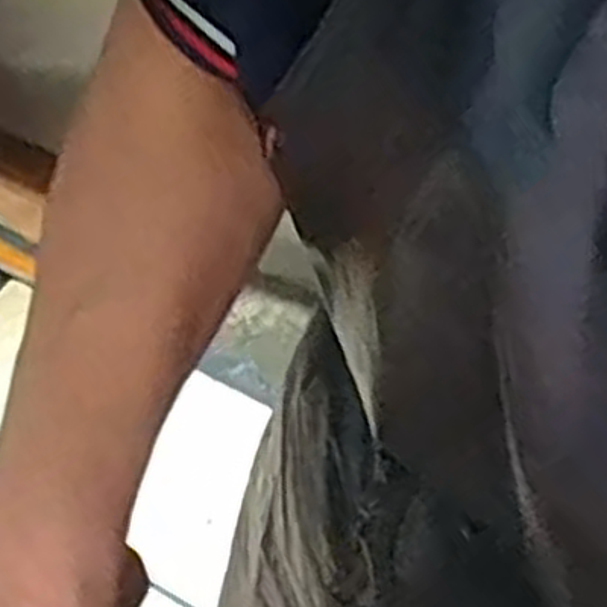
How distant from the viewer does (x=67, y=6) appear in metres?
1.807

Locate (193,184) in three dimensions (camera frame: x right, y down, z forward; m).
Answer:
(-0.035, -0.037, 0.345)

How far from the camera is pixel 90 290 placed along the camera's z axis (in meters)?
0.344

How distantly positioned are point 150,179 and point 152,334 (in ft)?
0.159

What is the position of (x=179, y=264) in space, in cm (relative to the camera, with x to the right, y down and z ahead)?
(-3.9, -1.2, 34.8)

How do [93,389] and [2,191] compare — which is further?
[2,191]

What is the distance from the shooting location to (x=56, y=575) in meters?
0.328

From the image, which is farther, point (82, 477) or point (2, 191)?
point (2, 191)

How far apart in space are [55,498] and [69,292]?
0.211 ft

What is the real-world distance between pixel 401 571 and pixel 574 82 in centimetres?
20.5

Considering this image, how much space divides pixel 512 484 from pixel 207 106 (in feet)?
0.512

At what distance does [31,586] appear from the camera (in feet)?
1.072

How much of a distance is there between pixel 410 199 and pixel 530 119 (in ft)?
0.144

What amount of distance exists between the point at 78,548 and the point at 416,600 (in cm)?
11.0

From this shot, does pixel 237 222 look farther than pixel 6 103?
No

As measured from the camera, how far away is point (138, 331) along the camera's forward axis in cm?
34.4

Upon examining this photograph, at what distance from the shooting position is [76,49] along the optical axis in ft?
6.058

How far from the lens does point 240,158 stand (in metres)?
0.348

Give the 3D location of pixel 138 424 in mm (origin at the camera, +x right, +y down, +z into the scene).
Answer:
(-52, 38, 343)

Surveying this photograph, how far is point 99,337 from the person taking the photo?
1.118ft

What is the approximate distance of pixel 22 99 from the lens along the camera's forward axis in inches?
69.95
